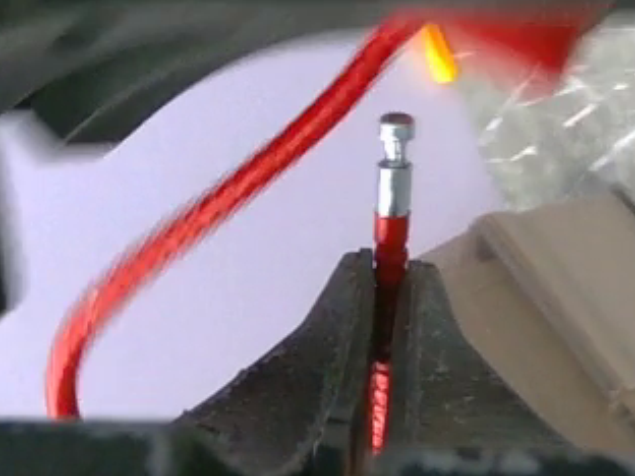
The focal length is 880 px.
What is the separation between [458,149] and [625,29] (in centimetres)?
28.5

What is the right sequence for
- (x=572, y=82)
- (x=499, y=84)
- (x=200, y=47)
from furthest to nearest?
(x=499, y=84) → (x=572, y=82) → (x=200, y=47)

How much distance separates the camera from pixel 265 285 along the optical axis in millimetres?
779

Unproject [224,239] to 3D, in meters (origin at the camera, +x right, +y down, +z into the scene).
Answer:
(-0.077, 0.000, 0.779)

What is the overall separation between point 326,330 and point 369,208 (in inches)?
27.64

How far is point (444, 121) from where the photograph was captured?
834 mm

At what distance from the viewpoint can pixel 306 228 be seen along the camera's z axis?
31.27 inches

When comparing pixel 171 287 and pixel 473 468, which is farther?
pixel 171 287

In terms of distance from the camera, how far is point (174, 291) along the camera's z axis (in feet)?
2.51

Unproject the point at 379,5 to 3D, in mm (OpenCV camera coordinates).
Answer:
(8, -31, 114)

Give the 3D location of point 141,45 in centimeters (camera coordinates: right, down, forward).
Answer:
(-2.8, -3.2, 14.7)

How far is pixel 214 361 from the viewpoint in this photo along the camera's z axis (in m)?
0.76

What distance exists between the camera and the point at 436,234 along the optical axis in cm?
81.4

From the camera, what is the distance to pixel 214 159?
0.79 m

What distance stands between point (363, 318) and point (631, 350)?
1.508ft

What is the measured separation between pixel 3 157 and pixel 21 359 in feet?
0.54

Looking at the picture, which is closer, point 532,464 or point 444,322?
point 532,464

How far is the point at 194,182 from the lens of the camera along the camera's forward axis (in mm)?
782

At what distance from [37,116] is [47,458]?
0.474 ft

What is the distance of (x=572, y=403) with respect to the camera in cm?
52.9

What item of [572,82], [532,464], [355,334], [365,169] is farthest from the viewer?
[365,169]

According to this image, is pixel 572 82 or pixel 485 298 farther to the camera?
pixel 572 82

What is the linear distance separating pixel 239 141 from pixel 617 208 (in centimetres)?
34.3
